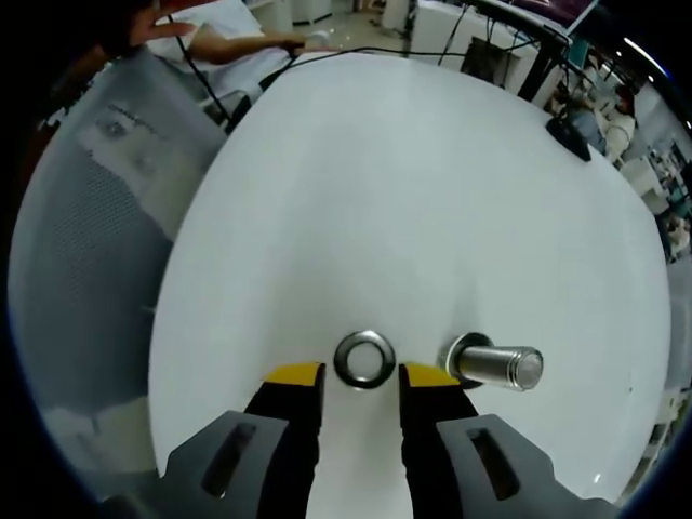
[request] the depth at the spot at 307,80? Answer in a sentence.
[reply] Along the camera's viewing axis, the spot at 307,80 is 21.4 centimetres out.
[request] Let me know the depth of the spot at 176,238. Answer in a sentence.
[reply] Measured from the camera, the spot at 176,238 is 14.8 centimetres away.
[request] Need depth of the spot at 501,331 from the camera. Answer in a sentence.
[reply] The distance between the lens and the spot at 501,331 is 12.7 centimetres.
[request] If I'm looking through this camera, how far away is the spot at 414,267? Answer in a sentence.
[reply] Looking through the camera, the spot at 414,267 is about 14.1 centimetres away.
[request] What's the camera depth reading for the spot at 447,85? Answer in a sentence.
[reply] The range from the camera to the spot at 447,85 is 21.8 centimetres.
